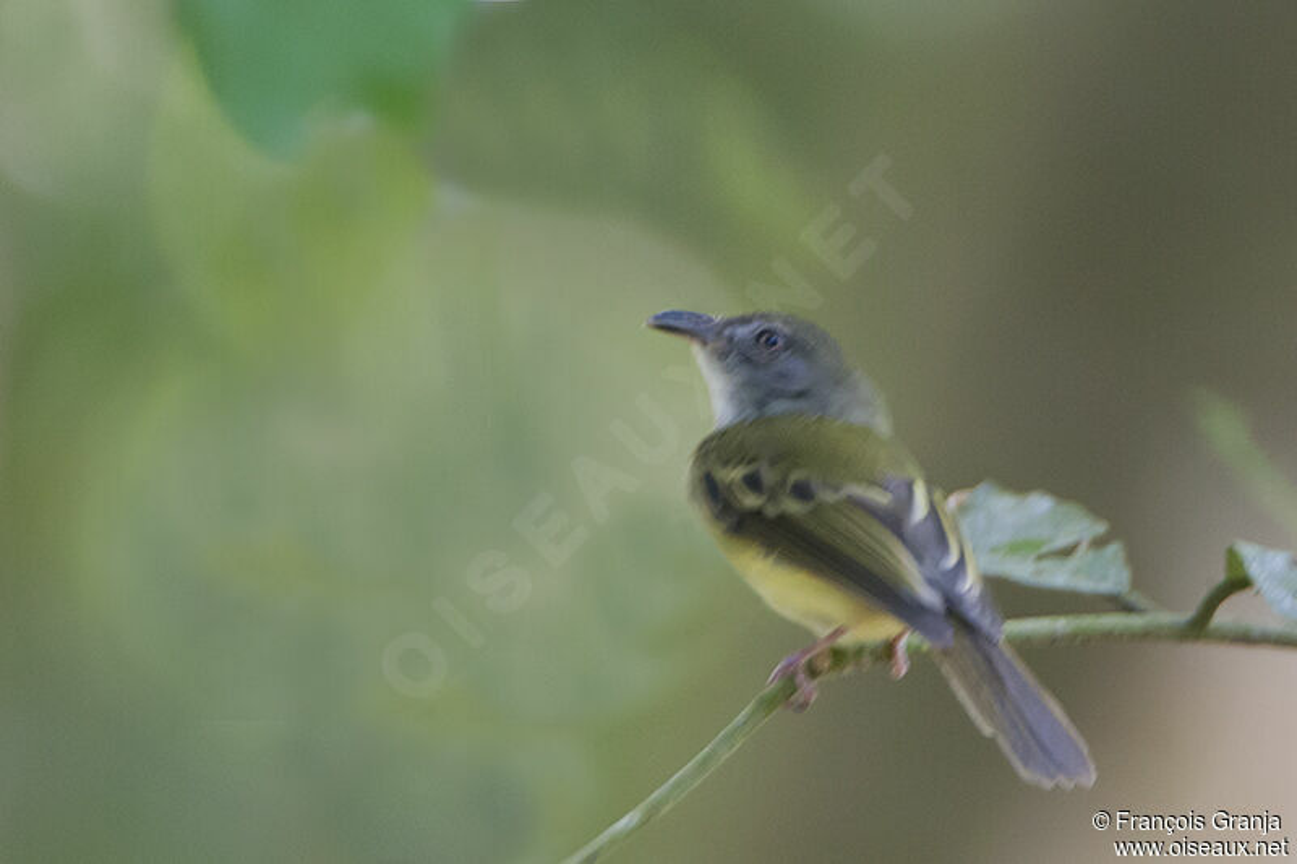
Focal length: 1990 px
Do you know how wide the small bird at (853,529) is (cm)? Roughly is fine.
4cm

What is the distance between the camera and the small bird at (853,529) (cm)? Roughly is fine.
38cm

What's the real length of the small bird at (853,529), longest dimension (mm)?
119mm

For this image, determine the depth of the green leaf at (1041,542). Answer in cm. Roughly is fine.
36cm

